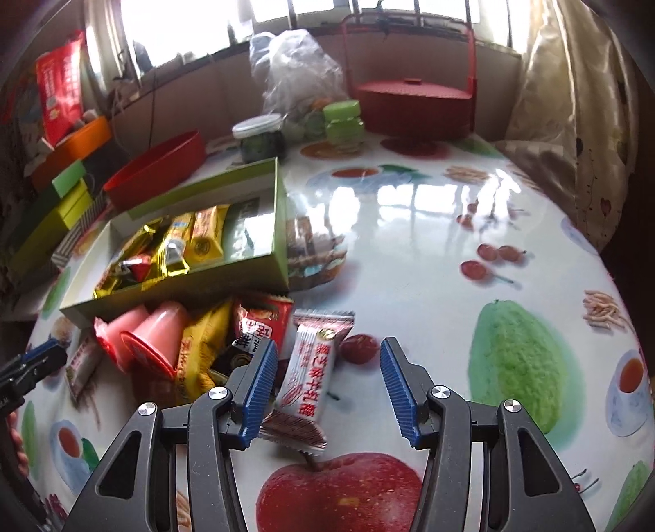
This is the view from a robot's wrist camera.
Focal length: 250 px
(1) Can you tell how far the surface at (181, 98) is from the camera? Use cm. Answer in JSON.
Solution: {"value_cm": 42}
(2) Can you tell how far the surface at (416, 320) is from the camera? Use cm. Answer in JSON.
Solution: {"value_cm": 14}
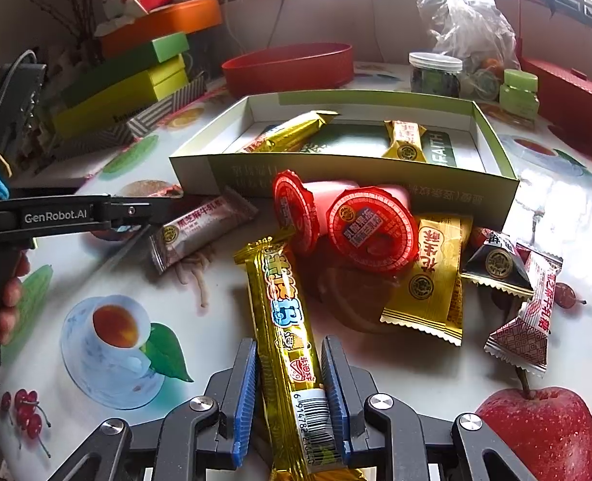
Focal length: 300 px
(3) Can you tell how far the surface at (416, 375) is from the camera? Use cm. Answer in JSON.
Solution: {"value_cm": 11}
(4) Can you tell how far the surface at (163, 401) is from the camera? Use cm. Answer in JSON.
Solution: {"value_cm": 12}
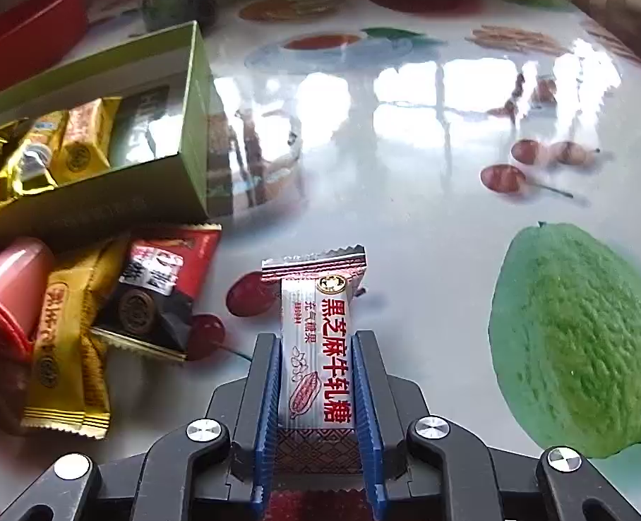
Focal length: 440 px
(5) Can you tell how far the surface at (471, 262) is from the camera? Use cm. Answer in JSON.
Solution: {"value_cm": 15}
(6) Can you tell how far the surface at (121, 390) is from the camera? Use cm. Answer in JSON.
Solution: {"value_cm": 14}
